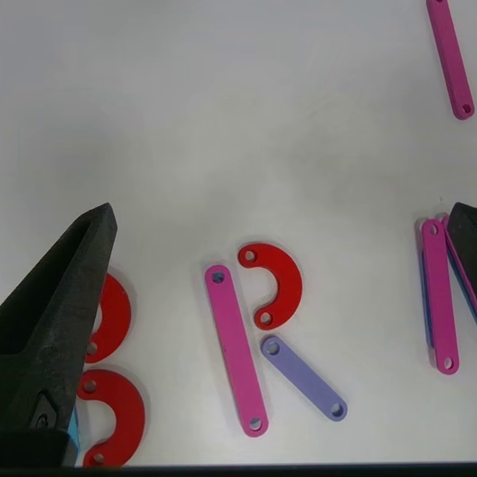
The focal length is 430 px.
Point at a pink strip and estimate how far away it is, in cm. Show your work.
Position in the image: (216, 277)
Opposite edges: (214, 265), (257, 436)
Span in pixels = √((257 − 214)² + (436 − 265)²) = 176 px
Physical span ≈ 13.2 cm
Distance from the camera = focal length × physical span ÷ span in pixels = 430 × 13.2 ÷ 176 = 32.2 cm
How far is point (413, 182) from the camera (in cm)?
38.2
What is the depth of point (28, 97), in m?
0.330
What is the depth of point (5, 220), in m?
0.315
